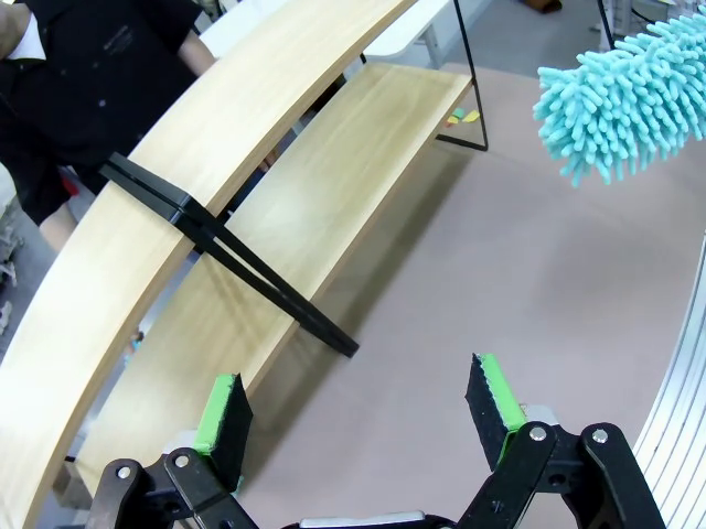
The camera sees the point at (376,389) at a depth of 20.8 inches.
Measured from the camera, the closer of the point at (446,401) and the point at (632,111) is the point at (632,111).
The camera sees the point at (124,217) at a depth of 13.0 inches.
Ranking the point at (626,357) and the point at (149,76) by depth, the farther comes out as the point at (149,76).
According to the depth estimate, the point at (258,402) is 22.8 inches from the camera.
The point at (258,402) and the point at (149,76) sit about 24.5 inches from each other.
